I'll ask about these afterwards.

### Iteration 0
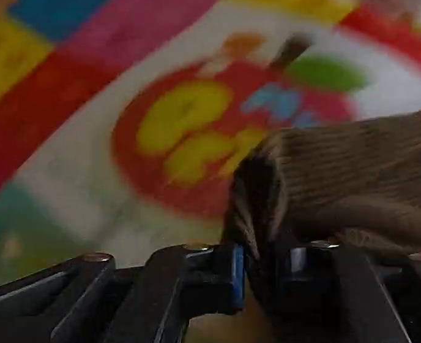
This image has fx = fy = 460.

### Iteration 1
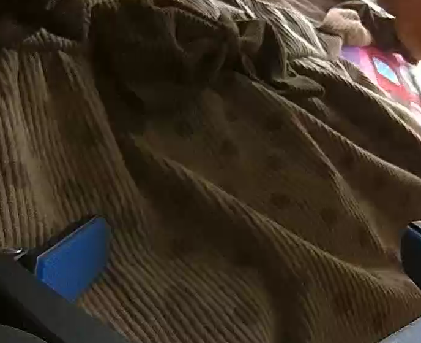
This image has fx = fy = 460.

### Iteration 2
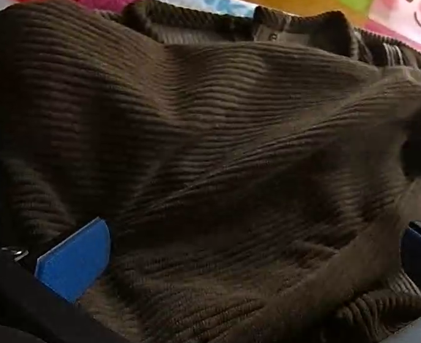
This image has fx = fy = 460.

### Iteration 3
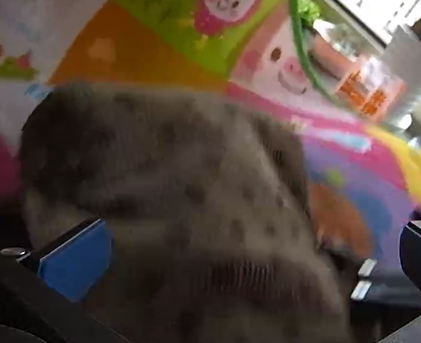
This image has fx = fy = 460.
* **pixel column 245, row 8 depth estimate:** 545 millimeters
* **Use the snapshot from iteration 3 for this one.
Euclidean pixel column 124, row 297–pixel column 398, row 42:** 1852 millimeters
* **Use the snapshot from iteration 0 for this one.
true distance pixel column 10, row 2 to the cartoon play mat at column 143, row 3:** 140 millimeters
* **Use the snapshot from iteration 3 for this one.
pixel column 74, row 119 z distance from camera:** 192 millimeters
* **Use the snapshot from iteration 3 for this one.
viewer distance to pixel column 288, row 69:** 622 millimeters
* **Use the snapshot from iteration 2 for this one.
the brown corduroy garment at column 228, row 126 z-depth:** 171 millimeters
